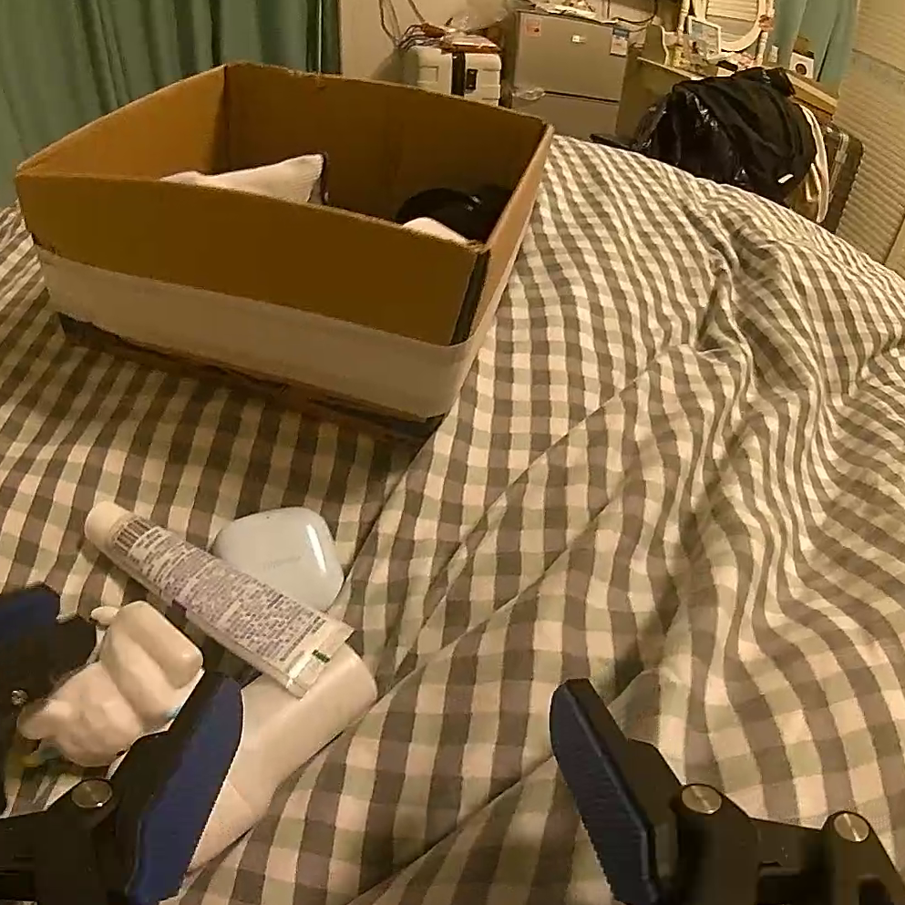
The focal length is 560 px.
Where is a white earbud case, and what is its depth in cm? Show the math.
Position in the image: (288, 550)
Endpoints: (236, 519), (345, 578)
Span in the image = sqrt((345 - 236)^2 + (578 - 519)^2) = 124 px
Actual span: about 4.9 cm
Distance = focal length * actual span / span in the image = 560 * 4.9 / 124 = 22.1 cm
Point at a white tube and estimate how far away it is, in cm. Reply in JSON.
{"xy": [215, 595], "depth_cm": 18.8}
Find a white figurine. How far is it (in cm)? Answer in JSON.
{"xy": [126, 689], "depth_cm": 15.9}
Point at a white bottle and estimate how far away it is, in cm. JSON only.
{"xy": [296, 717], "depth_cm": 17.0}
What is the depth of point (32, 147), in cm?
105.2
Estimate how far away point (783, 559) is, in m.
0.194
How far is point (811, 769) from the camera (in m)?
0.099
